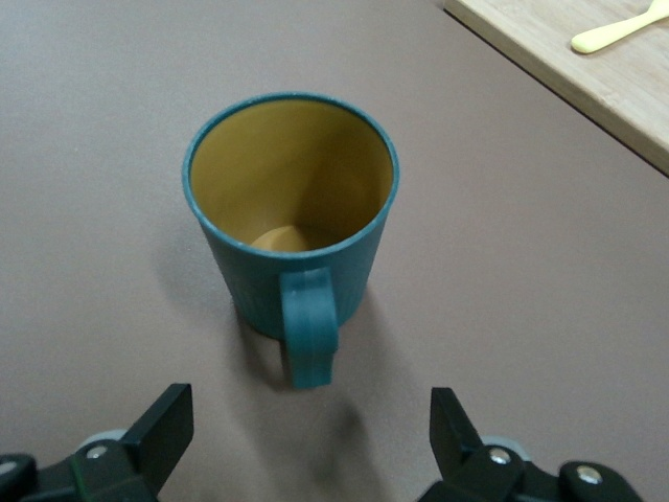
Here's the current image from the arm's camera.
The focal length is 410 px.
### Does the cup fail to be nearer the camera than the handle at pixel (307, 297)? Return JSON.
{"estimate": "yes"}

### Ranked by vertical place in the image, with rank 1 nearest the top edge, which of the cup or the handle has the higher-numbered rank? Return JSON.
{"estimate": "the handle"}

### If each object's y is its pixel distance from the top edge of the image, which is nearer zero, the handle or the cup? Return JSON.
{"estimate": "the cup"}

